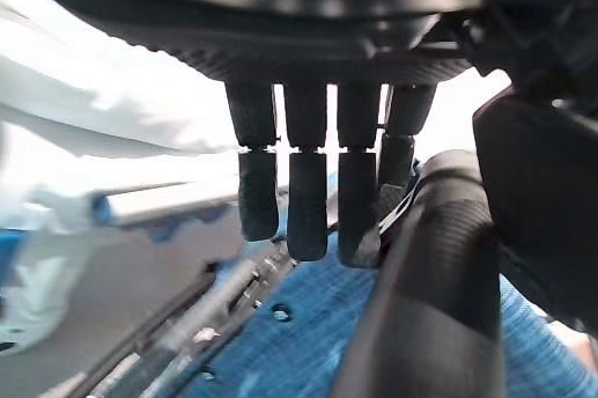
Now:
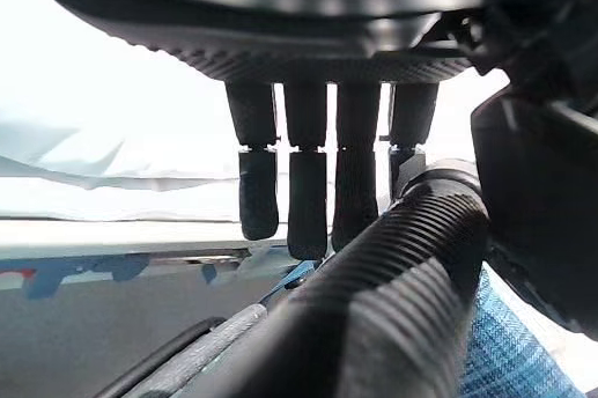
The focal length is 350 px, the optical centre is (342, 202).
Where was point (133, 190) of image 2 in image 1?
hidden
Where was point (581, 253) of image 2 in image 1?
on the gripper
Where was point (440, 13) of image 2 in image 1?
on the gripper
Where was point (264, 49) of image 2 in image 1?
on the gripper
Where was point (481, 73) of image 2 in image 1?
on the gripper
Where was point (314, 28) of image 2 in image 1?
on the gripper
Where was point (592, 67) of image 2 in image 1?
on the gripper
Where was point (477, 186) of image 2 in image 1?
on the gripper
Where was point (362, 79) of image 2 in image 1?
on the gripper
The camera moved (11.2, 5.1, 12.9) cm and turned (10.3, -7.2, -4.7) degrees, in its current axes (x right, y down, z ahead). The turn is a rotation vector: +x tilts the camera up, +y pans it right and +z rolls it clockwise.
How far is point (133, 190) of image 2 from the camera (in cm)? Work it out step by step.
Match in image 1: hidden, so can't triangulate
Estimated depth ≈ 28.8 cm
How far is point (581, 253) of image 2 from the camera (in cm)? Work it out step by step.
Match in image 1: it moves with the camera, so can't triangulate
Estimated depth ≈ 5.8 cm
